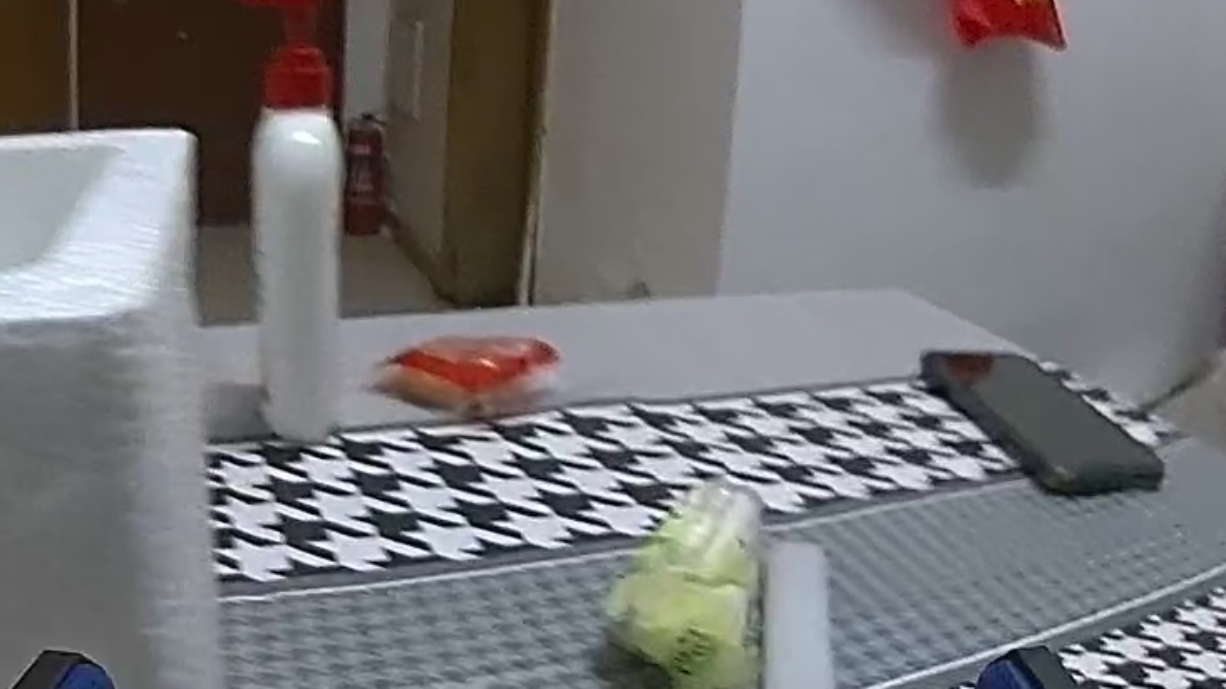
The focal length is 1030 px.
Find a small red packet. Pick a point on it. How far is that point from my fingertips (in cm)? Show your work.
Where the fingertips would meet: at (540, 624), depth ≈ 13.1 cm
Small red packet: at (474, 367), depth ≈ 50.5 cm
Forward = object depth − fingertip depth = 50.5 − 13.1 = 37.4 cm
Right of the fingertips ≈ -3.3 cm
Down from the fingertips ≈ -2.9 cm
Distance = √(forward² + right² + down²) = √(37.4² + (-3.3)² + (-2.9)²) = 37.7 cm
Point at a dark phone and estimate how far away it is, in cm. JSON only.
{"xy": [1047, 423], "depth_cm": 50.0}
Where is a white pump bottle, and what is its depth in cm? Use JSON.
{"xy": [295, 260], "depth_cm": 43.3}
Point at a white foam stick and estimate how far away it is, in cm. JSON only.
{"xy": [799, 647], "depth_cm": 31.7}
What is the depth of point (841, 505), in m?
0.433
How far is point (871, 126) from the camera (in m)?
1.573
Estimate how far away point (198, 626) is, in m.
0.164
